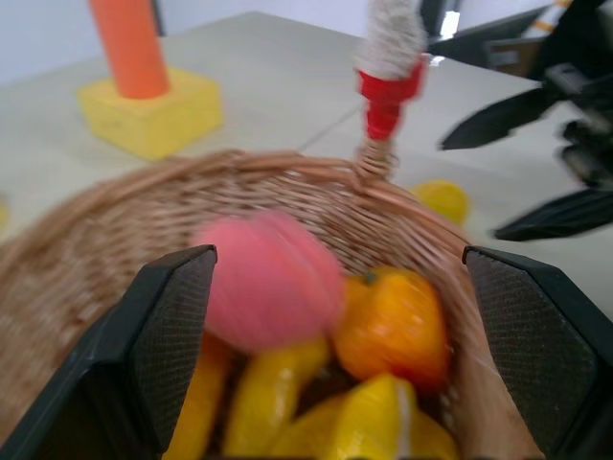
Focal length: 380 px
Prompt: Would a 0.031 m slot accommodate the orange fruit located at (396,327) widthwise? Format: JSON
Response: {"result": false}

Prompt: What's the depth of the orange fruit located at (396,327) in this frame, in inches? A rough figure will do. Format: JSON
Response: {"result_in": 6}

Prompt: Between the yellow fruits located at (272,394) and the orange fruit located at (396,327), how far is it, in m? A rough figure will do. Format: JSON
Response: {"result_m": 0.06}

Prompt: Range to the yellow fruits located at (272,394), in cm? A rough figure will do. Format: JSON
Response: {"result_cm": 16}

